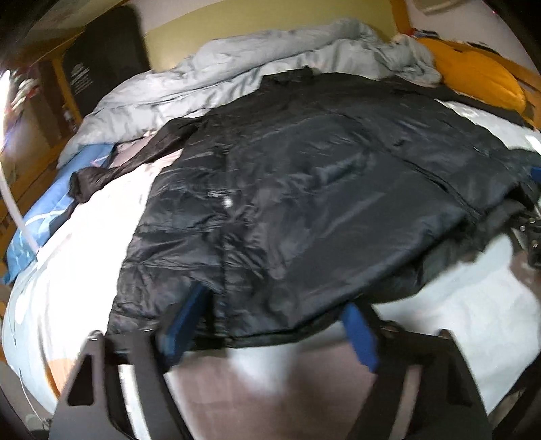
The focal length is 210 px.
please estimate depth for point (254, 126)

The depth is 264 mm.

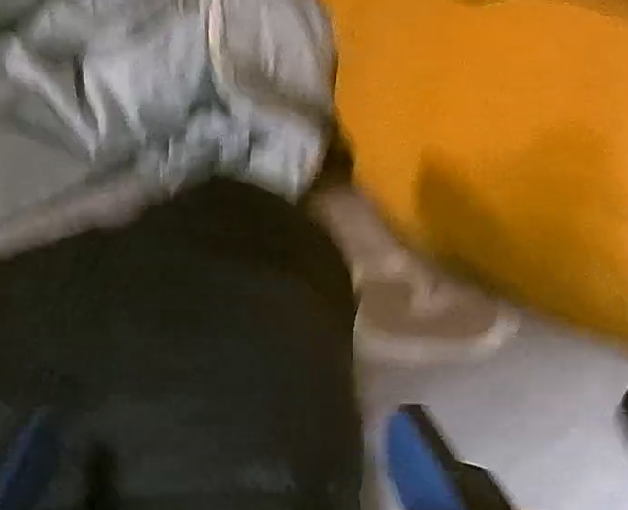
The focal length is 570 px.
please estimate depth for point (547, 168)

The depth is 302 mm.

